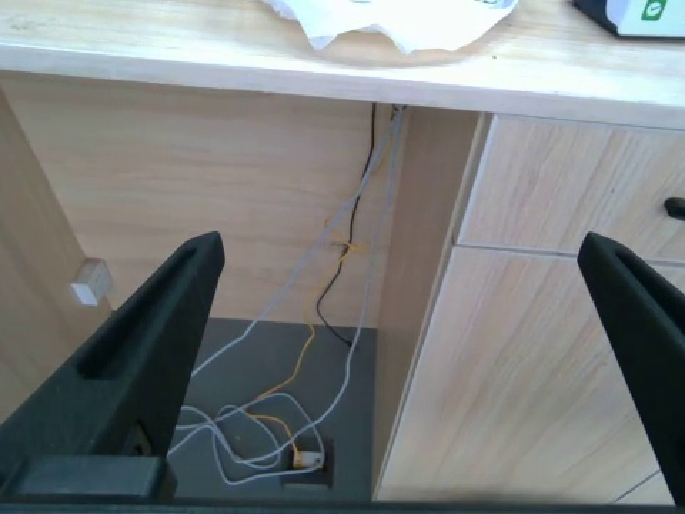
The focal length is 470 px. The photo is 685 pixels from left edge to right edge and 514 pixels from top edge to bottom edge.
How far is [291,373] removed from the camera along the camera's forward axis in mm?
1242

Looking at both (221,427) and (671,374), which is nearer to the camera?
(671,374)

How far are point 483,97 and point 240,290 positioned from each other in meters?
1.033

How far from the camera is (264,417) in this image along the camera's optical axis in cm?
116.8

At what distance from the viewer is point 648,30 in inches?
15.70

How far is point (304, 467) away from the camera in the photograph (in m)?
1.092

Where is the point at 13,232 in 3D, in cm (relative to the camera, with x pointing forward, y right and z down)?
(97.8, -64.3, -4.8)

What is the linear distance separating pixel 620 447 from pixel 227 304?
0.971 m

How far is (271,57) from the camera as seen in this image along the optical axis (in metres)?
0.338

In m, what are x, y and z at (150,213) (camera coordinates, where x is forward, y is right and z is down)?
(1.107, -0.430, -0.096)

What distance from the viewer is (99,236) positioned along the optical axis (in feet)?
3.859

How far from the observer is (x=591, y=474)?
2.535ft

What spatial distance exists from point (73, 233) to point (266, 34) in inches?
38.75

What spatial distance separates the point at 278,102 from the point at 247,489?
82.3cm

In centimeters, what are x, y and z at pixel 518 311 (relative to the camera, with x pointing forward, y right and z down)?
(48.7, 18.3, 5.8)

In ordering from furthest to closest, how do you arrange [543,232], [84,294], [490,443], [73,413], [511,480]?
[84,294]
[511,480]
[490,443]
[543,232]
[73,413]

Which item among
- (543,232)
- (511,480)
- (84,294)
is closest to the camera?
(543,232)

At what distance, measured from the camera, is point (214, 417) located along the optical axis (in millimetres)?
1171

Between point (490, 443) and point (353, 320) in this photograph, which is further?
point (353, 320)

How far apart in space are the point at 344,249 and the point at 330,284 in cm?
13.5

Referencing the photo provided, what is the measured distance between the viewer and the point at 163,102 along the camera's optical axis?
2.982ft

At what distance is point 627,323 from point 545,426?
2.104ft

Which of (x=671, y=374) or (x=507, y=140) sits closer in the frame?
(x=671, y=374)
